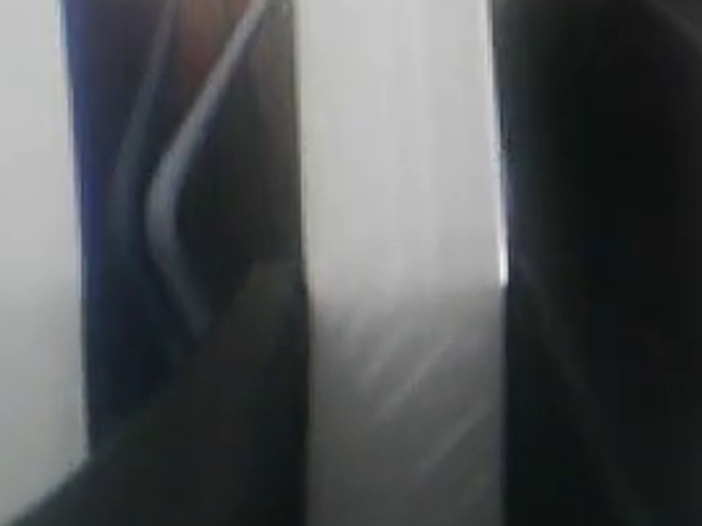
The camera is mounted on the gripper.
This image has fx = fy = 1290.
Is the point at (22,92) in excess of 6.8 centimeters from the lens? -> yes
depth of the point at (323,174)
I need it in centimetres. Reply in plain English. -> Somewhere near 11.4 centimeters.
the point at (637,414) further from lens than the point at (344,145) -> no
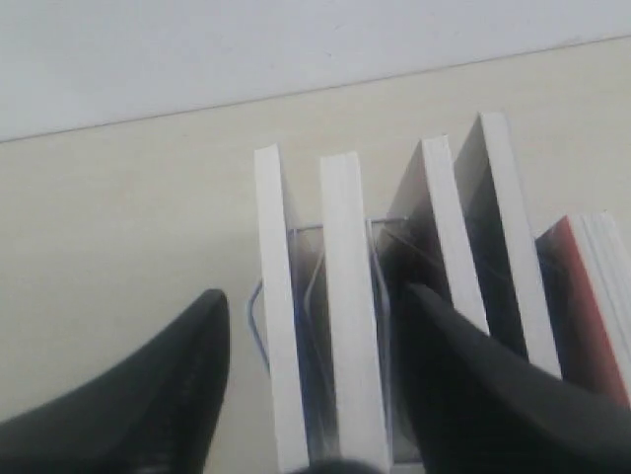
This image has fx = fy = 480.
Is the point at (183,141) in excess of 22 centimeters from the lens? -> yes
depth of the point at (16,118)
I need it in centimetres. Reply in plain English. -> Somewhere near 47.3 centimeters.
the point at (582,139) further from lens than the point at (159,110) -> no
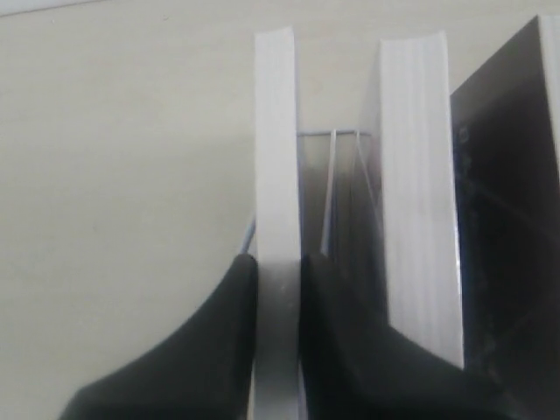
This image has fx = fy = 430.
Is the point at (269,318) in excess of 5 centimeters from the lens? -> yes
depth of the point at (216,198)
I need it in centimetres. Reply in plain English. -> Somewhere near 34.1 centimeters.
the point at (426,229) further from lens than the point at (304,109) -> no
